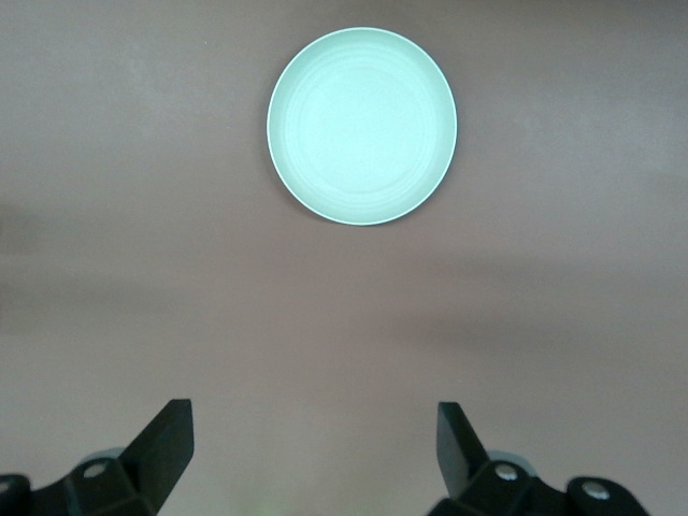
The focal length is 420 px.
Please compute the straight-line distance between the point at column 572, row 354 and the green plate near column 362, row 126.

43 centimetres

Would you say the point at column 290, row 388 sits under 110 centimetres away from the camera? Answer yes or no.

yes

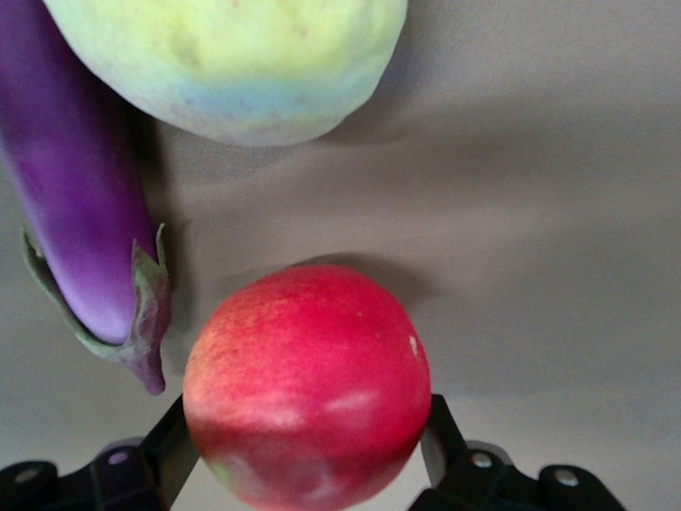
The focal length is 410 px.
Please compute the straight-line distance between the point at column 593, row 35 and the red fruit near column 309, row 383.

13 centimetres

Would you say the red fruit near column 309, row 383 sits under 8.4 centimetres away from the camera? Answer yes or no.

no

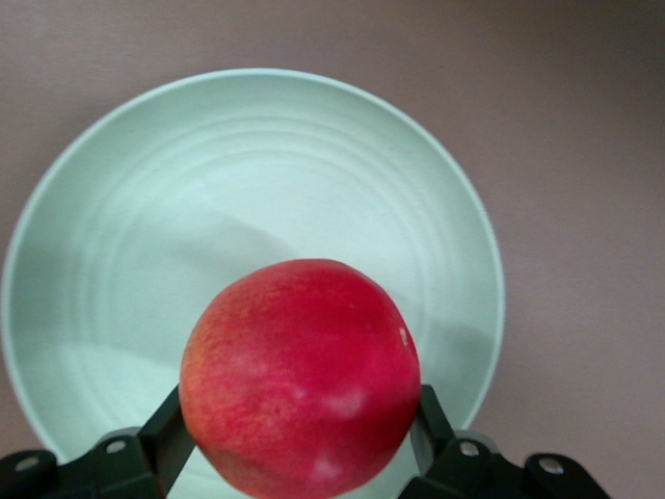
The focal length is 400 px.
Please compute the straight-line distance between the red fruit near column 300, row 377 and the mint plate near column 126, row 209.

13 centimetres

Would you say the point at column 628, row 369 sits under 11 centimetres away from the camera? Answer yes or no.

no

